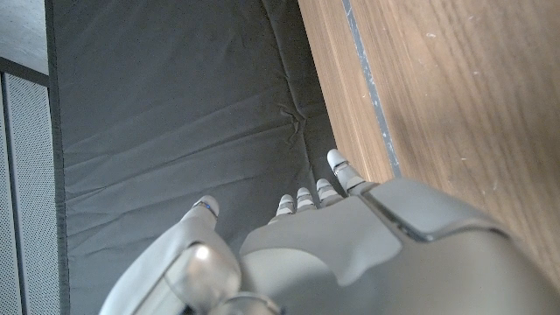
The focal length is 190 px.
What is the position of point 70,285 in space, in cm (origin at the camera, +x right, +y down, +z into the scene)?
(-58.3, 32.1, 55.4)

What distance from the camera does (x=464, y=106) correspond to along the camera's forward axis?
0.13m

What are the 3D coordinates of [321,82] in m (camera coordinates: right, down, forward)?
(0.116, -0.185, 0.490)

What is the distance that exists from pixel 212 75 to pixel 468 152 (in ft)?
1.92

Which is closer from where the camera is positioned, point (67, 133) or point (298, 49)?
point (298, 49)

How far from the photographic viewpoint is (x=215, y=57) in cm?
57.4

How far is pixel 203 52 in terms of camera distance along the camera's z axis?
1.909ft

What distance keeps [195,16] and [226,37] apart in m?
0.13

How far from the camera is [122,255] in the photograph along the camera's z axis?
1.781 feet

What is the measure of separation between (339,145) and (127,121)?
0.63m

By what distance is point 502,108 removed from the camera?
104mm

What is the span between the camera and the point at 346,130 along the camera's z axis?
15.15 inches

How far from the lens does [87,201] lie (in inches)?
22.95

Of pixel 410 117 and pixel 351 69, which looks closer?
pixel 410 117

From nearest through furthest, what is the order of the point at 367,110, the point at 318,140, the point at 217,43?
the point at 367,110 → the point at 318,140 → the point at 217,43

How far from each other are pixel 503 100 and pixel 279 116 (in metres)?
0.46

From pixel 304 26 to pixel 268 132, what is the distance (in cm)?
29.5

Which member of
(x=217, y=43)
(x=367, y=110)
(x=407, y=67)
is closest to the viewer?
(x=407, y=67)

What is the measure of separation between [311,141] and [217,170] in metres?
0.27

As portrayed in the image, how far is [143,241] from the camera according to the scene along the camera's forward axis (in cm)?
54.0

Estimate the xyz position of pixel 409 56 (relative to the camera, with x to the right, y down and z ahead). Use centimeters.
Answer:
(11.2, -8.2, 16.2)

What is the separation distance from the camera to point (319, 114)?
528mm

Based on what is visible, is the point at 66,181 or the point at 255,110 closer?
the point at 255,110
